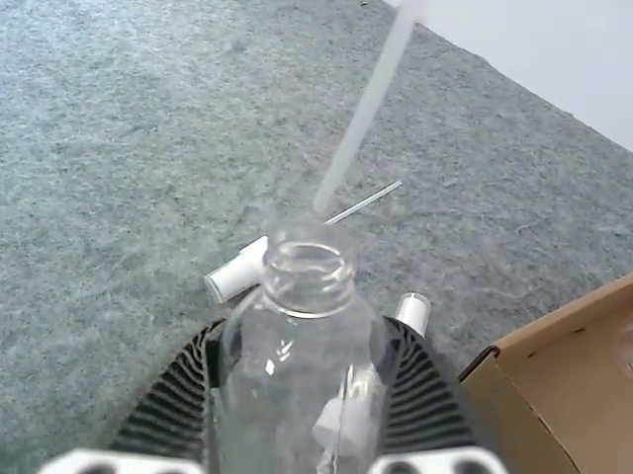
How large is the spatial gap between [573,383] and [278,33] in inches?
13.27

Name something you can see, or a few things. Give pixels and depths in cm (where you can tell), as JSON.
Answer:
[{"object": "clear bottle", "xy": [298, 307]}, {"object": "dip tube", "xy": [361, 129], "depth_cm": 32.2}]

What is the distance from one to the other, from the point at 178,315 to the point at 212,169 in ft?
0.331

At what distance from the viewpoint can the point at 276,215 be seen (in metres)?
0.269

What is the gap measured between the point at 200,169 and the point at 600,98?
0.322 metres

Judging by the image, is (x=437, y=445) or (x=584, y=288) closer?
(x=437, y=445)

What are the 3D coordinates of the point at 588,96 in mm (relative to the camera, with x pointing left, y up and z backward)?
(-218, 117, -370)

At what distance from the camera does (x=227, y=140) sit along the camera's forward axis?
0.300 meters

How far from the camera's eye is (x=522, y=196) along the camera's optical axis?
0.303 m

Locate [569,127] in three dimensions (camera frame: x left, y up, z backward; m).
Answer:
(-0.194, 0.088, -0.357)

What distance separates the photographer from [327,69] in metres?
0.360

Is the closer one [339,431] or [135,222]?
[339,431]

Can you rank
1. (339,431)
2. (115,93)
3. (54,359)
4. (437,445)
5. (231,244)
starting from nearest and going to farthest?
(437,445) → (339,431) → (54,359) → (231,244) → (115,93)

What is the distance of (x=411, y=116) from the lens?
33.9 cm

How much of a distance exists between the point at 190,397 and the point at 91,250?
0.584 feet

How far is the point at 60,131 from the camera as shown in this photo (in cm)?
28.7

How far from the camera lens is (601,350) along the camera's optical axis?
0.802 ft

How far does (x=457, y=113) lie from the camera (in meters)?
0.347
